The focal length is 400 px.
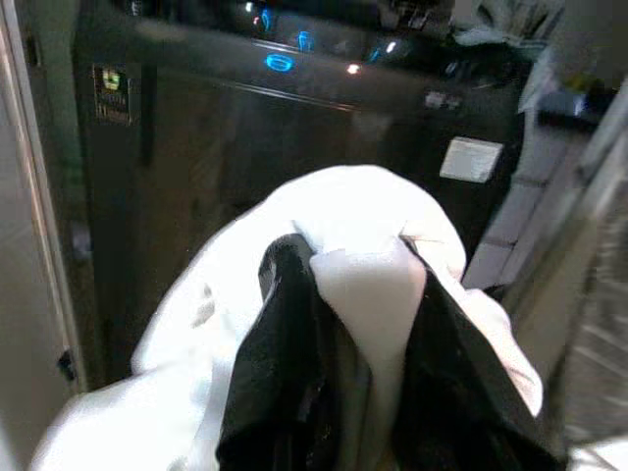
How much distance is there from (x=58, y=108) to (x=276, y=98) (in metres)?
0.266

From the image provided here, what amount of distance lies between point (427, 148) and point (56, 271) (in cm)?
52.9

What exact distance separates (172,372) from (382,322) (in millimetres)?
66

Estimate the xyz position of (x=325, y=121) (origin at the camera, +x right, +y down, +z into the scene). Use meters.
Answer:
(0.012, -0.115, 0.418)

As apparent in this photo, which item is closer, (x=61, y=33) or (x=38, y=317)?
(x=61, y=33)

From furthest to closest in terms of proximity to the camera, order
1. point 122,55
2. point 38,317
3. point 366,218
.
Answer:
point 38,317, point 122,55, point 366,218

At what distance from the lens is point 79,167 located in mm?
482

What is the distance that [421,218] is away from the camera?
9.7 cm

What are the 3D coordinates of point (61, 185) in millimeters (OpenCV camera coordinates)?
(-326, -57, 507)

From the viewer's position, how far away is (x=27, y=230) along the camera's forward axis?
0.492m

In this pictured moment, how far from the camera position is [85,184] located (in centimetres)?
48.8

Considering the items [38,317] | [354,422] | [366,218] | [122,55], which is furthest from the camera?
[38,317]

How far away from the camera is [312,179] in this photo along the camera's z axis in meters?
0.108

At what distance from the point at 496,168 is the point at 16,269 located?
0.590 m

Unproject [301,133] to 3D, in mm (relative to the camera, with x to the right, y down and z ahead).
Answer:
(-13, -103, 424)

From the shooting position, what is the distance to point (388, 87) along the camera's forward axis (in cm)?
40.7

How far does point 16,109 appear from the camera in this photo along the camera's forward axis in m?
0.420

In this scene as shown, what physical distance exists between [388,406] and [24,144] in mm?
523

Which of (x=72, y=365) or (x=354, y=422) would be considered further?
(x=72, y=365)

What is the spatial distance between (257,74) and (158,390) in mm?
366

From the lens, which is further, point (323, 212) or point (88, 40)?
point (88, 40)

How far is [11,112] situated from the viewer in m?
0.417

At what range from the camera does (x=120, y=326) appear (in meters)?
0.581
